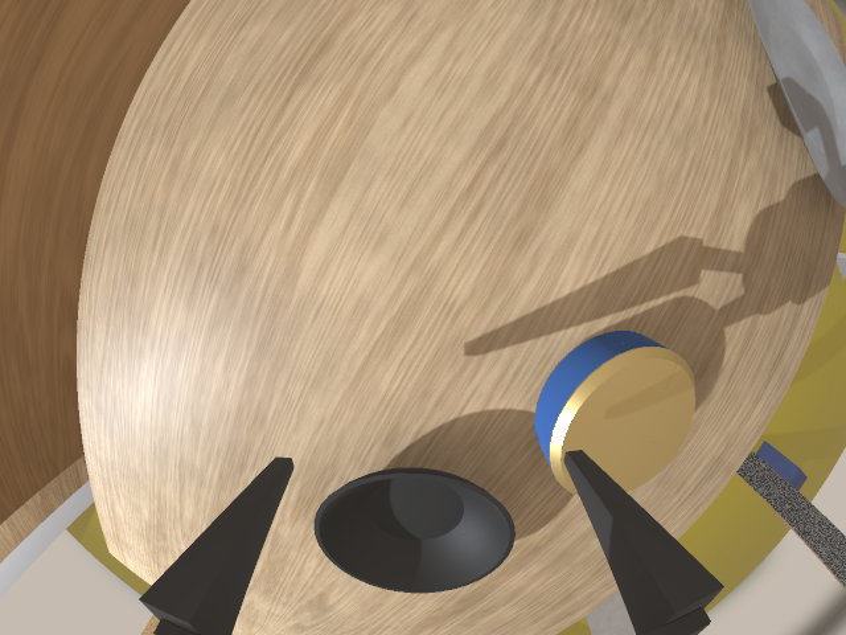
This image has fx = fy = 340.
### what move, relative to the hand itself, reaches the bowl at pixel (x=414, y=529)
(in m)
Left: 0.008 m, then down: 0.093 m, then forward: 0.046 m.

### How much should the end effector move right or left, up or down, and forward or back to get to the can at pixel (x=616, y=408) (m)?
Right: 0.081 m, then up: 0.012 m, then forward: 0.015 m.

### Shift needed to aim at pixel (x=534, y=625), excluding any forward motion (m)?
Right: 0.110 m, then down: 0.275 m.

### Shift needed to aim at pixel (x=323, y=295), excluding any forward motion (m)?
Left: 0.049 m, then up: 0.053 m.

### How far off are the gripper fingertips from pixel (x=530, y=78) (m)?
0.174 m.

